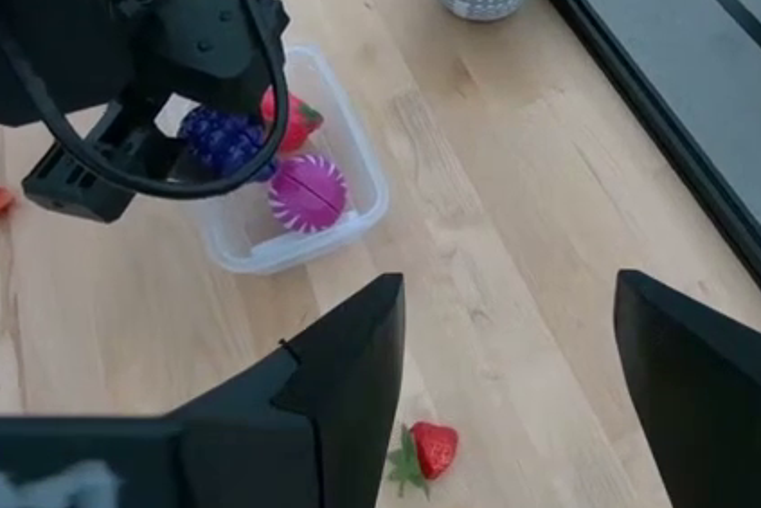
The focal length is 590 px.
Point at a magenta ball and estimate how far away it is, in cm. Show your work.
Position in the image: (308, 184)
Opposite edges: (268, 193), (346, 193)
Apparent size = 346 - 268 = 78 px
True size ~ 5.2 cm
Depth = focal length * true size / apparent size = 590 * 5.2 / 78 = 39.3 cm
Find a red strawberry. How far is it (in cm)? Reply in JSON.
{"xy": [303, 119], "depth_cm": 43.6}
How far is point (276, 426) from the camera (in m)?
0.054
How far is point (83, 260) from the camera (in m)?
0.411
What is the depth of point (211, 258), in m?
0.415
